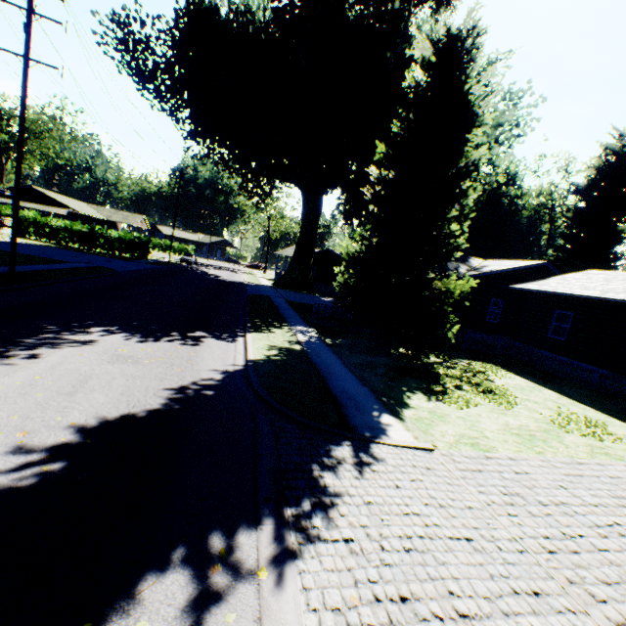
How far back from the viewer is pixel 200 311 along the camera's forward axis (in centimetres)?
1502

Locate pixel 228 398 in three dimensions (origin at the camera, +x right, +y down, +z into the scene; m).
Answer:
(-1.79, 1.81, 6.62)

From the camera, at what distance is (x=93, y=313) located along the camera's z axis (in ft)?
36.0

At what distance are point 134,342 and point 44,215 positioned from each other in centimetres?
5337

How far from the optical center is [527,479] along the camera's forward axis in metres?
5.86

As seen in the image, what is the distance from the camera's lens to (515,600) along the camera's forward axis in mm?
3332

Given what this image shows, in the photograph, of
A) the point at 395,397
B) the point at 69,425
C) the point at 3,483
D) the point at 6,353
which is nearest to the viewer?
the point at 3,483

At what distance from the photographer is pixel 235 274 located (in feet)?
156

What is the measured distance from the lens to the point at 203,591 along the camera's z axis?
2809 millimetres

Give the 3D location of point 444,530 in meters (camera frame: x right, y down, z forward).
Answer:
(1.72, 2.84, 4.09)

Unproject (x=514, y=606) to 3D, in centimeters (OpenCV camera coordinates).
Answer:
(208, 305, 325)

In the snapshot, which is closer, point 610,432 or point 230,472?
point 230,472

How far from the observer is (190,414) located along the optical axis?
225 inches

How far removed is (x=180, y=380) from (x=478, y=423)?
7553 mm

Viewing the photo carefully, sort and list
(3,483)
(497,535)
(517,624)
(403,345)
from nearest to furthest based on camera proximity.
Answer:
(517,624), (3,483), (497,535), (403,345)

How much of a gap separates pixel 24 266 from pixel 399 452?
69.3 feet

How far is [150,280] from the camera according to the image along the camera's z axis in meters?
22.3

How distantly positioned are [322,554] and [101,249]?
4429 centimetres

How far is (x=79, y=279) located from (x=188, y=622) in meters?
18.8

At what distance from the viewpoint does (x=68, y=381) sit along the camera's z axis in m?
5.98

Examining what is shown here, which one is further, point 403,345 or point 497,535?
point 403,345

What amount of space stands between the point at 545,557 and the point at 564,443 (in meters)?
5.22

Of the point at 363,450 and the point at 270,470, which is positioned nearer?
the point at 270,470
